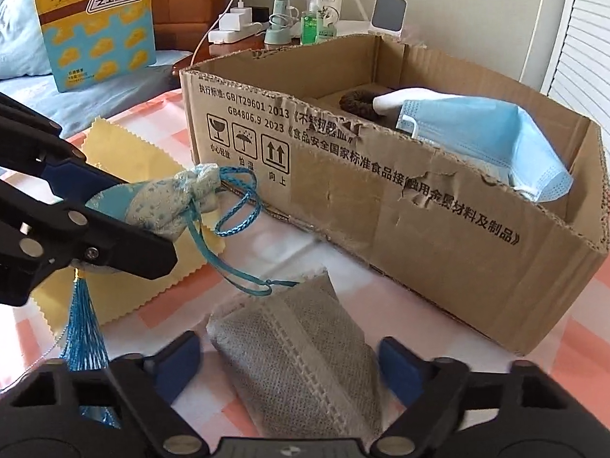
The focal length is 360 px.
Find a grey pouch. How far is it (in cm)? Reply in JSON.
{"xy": [303, 369], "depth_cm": 12.9}
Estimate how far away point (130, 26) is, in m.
0.588
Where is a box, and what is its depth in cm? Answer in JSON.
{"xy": [503, 262], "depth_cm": 13.0}
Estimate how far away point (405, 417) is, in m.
0.065
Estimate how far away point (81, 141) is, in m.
0.291
